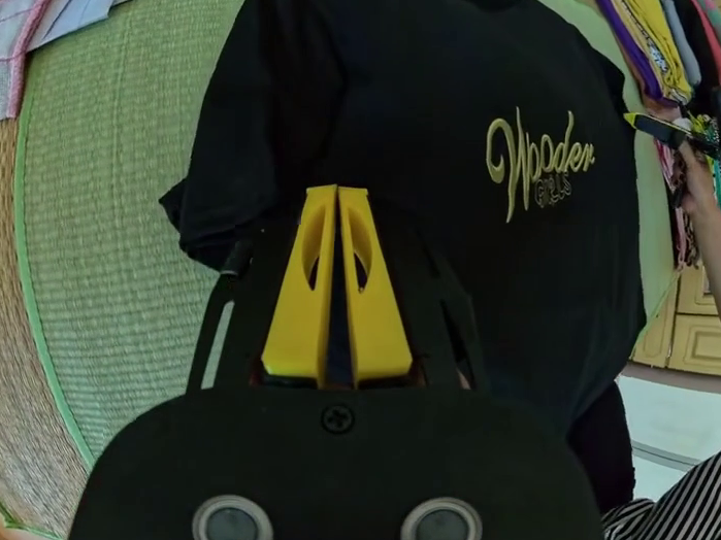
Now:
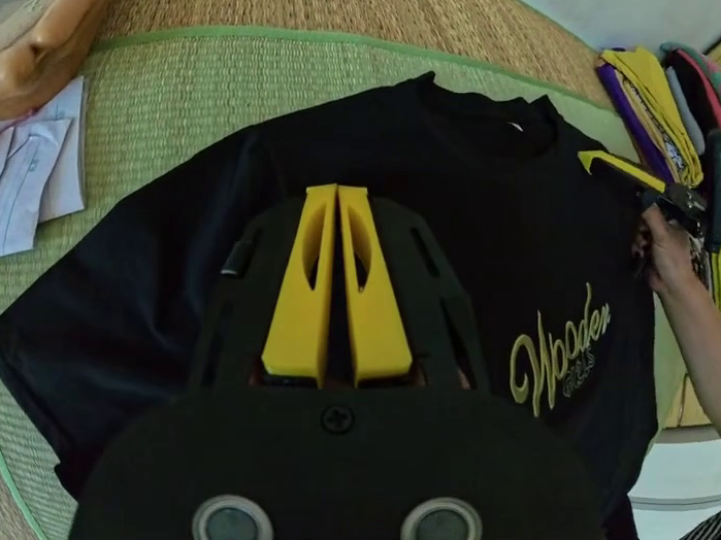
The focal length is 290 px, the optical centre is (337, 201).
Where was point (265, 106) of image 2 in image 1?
out of view
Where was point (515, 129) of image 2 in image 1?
out of view
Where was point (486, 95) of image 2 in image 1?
out of view
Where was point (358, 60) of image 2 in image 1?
out of view
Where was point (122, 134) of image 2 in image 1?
out of view
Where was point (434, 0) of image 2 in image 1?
out of view
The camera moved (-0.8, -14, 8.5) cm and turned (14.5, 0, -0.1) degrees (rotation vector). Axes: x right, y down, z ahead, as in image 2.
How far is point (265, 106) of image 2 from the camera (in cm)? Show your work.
Match in image 1: out of view, so can't triangulate
Depth ≈ 21.6 cm
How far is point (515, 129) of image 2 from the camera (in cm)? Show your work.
Match in image 1: out of view, so can't triangulate
Depth ≈ 30.7 cm
